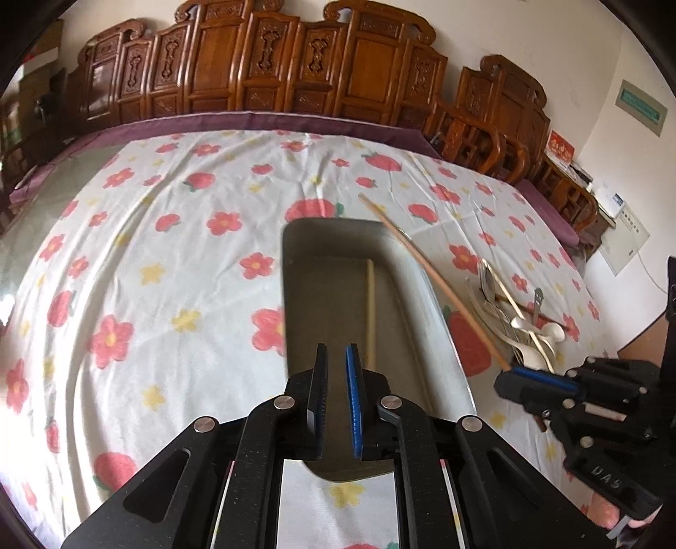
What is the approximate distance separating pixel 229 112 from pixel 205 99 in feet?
0.512

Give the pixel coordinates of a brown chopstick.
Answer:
(429,270)

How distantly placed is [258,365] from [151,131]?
42.72 inches

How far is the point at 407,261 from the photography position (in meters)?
0.246

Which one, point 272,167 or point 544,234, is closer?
point 272,167

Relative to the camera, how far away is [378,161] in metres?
0.471

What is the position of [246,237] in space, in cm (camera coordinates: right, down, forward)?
(-10.3, -5.6, 27.7)

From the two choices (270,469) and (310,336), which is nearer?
(270,469)

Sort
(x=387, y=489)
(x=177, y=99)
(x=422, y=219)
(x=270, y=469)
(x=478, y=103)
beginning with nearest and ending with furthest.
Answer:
(x=270, y=469), (x=387, y=489), (x=422, y=219), (x=177, y=99), (x=478, y=103)

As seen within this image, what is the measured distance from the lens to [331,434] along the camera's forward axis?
172mm

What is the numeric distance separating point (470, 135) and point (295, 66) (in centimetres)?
77.4

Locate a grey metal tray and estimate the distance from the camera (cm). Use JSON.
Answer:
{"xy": [296, 321], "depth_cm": 22.5}

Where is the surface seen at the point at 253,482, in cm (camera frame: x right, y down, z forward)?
(-2.0, 4.7, 4.7)

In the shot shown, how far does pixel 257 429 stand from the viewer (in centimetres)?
6.6

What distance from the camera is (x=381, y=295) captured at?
0.261m

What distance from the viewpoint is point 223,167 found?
36.3 centimetres

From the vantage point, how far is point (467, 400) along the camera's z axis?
0.155 m

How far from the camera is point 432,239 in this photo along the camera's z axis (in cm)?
34.2

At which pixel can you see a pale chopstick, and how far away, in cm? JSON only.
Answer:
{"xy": [371, 313], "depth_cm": 24.6}

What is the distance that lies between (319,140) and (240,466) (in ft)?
1.823
